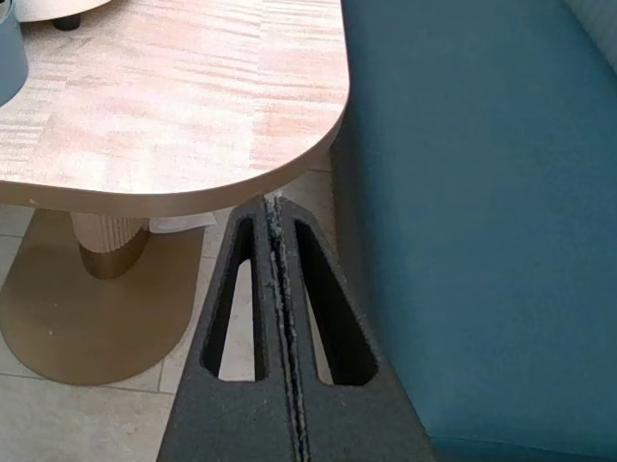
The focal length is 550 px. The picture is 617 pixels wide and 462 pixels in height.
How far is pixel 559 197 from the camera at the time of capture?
0.848 metres

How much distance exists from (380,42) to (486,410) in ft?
2.318

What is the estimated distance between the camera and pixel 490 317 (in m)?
0.685

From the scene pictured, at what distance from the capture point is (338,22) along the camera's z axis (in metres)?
0.488

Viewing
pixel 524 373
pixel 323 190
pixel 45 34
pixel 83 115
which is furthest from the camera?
pixel 323 190

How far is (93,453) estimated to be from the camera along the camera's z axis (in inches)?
34.61

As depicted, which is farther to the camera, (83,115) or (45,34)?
(45,34)

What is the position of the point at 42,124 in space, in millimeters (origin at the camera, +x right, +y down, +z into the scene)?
(-170, -68, 331)

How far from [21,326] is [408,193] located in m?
0.762

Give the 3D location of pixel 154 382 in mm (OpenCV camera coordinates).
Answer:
(-284, 280, 981)

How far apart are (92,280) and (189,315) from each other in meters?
0.219

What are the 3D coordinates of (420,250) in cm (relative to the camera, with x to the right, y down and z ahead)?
(13.8, 2.6, 73.6)

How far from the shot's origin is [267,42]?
44.3 centimetres

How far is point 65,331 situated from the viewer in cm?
101.6

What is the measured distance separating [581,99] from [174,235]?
2.729 ft

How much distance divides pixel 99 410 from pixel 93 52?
0.731 metres

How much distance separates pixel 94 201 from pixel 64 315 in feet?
2.748

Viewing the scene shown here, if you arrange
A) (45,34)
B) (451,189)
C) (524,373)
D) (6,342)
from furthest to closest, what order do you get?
(6,342)
(451,189)
(524,373)
(45,34)

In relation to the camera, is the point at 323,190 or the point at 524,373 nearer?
the point at 524,373

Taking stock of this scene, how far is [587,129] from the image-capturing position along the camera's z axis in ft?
3.188

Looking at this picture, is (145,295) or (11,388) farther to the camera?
(145,295)

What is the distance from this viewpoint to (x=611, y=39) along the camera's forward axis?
1.199 meters

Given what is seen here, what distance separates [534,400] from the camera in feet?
2.056
